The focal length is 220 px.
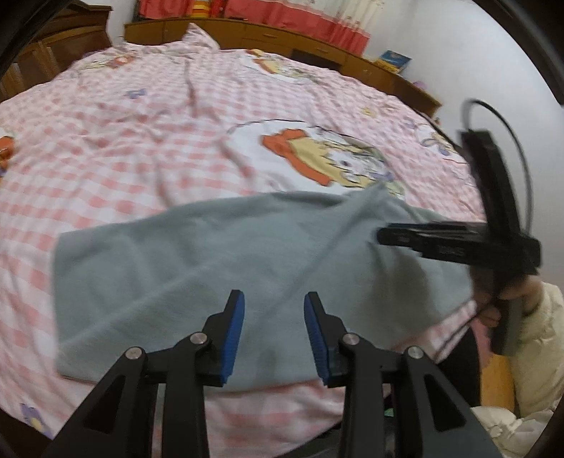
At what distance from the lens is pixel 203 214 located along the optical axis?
0.571 feet

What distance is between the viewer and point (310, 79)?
2.169 feet

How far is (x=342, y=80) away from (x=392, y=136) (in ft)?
1.664

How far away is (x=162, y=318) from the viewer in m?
0.131

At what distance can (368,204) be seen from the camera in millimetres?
260

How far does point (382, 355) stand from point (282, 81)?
0.735 meters

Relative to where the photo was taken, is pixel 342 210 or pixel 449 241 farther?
pixel 342 210

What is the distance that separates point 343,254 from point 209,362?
0.555 ft

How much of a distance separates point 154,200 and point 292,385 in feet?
0.706

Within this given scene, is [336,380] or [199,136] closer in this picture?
[336,380]

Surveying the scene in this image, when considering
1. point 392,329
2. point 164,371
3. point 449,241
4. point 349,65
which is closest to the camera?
point 164,371

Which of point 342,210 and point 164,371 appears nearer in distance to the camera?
point 164,371

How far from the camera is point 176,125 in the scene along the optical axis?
1.004 ft

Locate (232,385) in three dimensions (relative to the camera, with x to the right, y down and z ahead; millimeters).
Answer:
(-35, 114, 127)

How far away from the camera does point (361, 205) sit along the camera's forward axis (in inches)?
9.89

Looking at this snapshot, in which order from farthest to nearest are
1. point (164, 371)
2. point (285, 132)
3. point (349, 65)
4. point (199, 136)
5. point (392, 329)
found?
point (349, 65)
point (285, 132)
point (199, 136)
point (392, 329)
point (164, 371)

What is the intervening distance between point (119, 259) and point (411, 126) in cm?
99.0

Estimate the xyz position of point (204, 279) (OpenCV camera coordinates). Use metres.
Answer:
(-0.057, 0.037, 0.152)

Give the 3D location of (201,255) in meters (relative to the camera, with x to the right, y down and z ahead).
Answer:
(-0.062, 0.020, 0.161)

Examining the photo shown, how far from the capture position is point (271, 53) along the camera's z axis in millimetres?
1672

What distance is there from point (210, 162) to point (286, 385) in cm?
25.7

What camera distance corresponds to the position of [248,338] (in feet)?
0.479

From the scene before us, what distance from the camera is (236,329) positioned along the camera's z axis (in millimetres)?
91
